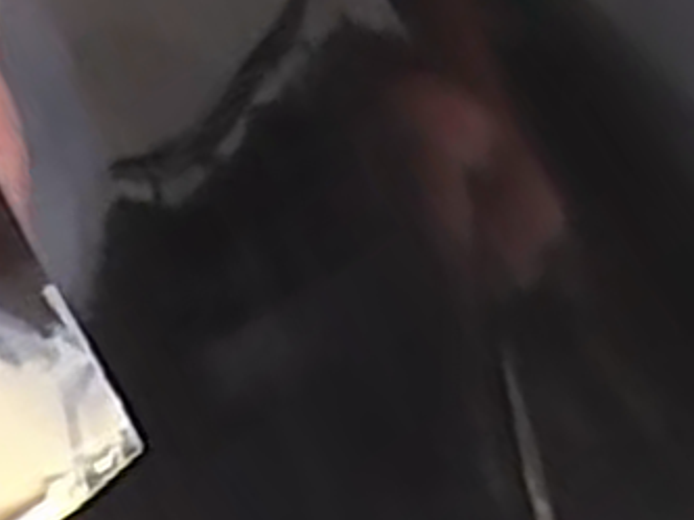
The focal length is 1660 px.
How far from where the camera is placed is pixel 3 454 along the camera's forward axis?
305mm

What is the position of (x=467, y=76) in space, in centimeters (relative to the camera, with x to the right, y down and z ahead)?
(2.4, -3.8, 34.5)

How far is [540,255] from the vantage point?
12.93 inches

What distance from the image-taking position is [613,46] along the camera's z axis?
28.2 cm

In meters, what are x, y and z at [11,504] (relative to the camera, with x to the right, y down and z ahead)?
(-0.061, 0.045, 0.301)

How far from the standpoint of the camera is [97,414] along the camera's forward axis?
297 mm

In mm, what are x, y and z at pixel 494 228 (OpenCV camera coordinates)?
(30, -6, 347)

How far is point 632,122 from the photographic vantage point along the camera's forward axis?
0.901 feet

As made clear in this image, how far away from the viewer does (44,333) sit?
0.308m

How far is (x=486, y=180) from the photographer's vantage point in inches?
13.67

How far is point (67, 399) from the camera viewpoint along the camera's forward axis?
0.300 meters

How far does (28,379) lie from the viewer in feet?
1.005
